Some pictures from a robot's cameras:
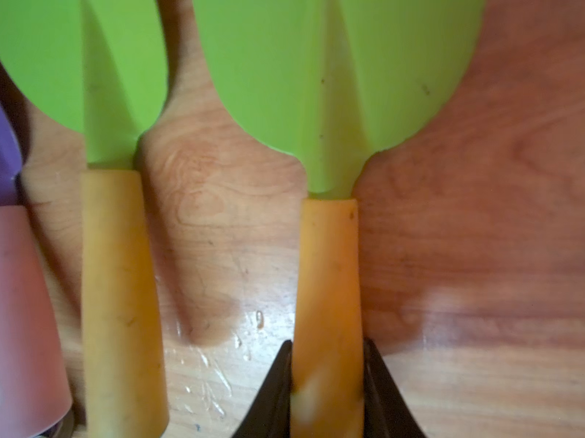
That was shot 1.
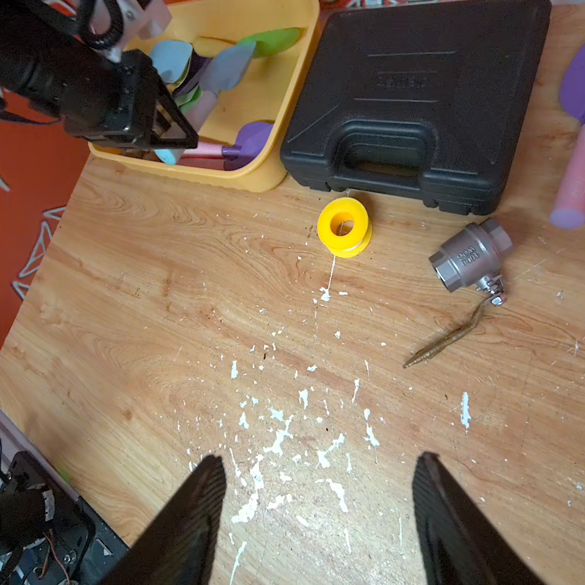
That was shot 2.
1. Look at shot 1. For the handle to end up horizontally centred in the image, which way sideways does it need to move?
right
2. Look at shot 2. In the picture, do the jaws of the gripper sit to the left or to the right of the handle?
left
